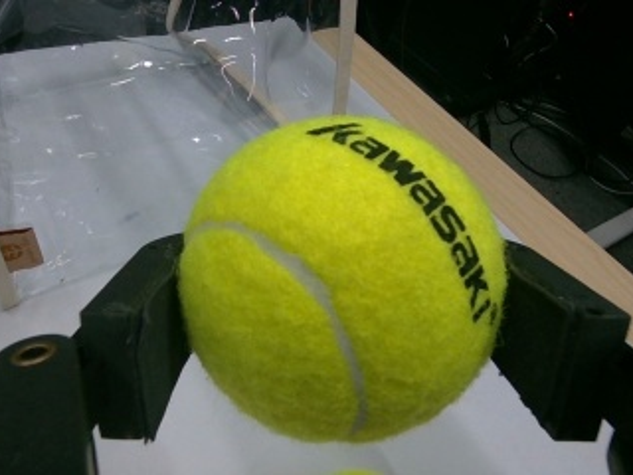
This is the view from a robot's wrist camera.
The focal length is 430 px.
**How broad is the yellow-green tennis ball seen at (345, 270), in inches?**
Around 2.3 in across.

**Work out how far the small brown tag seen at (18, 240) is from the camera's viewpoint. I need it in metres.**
Roughly 0.225 m.

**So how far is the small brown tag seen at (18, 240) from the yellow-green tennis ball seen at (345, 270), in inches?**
I'd say 8.7 in.

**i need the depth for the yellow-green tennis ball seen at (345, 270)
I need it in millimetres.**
The camera is 65 mm from the yellow-green tennis ball seen at (345, 270).

